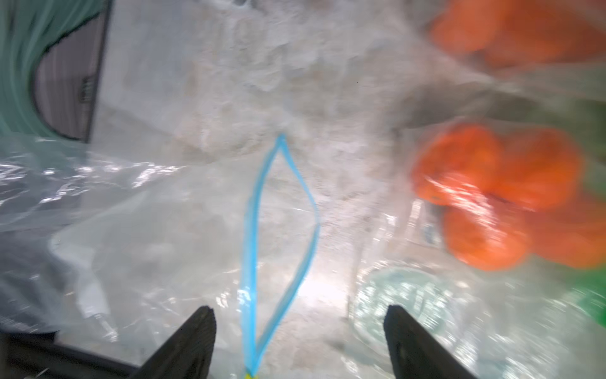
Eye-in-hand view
What two moves in the plane normal to the approach direction would put the TCP in line with the green zip strip?
a: left: 11.0 in; up: 5.7 in
b: right: 11.0 in; up: 5.7 in
c: left: 11.0 in; down: 5.7 in
d: right: 11.0 in; down: 5.7 in
Answer:
a
What is the depth gap between the gripper fingertips and the green zip strip, along the approach direction only?
a: 2.6 in
b: 18.0 in
c: 4.9 in
d: 9.4 in
Answer:
d
